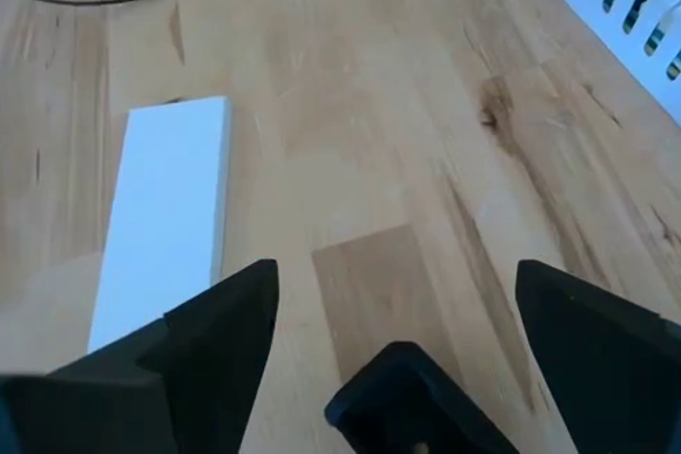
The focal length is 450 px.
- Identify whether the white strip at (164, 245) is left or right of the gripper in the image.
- Left
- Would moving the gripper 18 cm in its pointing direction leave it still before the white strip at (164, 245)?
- No
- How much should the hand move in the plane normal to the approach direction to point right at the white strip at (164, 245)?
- Left 9.6 cm and down 2.7 cm
